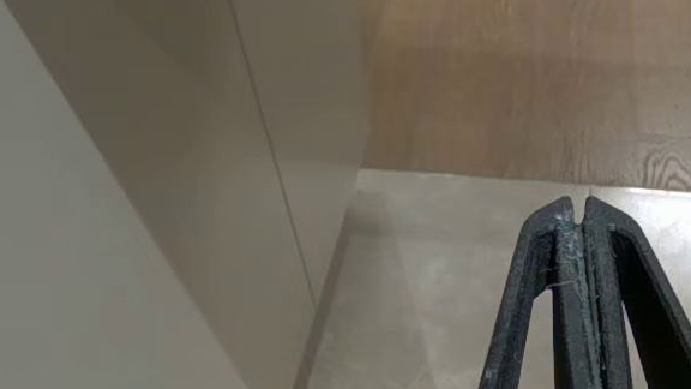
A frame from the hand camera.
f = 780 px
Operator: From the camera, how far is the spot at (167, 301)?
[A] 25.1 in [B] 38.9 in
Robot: [A]
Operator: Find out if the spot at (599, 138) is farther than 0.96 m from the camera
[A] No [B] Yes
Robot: [B]
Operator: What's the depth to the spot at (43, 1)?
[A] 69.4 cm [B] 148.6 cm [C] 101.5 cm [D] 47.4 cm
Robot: [D]
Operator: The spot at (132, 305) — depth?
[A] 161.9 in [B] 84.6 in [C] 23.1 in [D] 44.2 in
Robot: [C]
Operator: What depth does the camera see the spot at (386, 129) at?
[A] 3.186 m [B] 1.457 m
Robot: [B]
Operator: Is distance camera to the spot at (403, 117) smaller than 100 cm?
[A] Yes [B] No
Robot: [B]
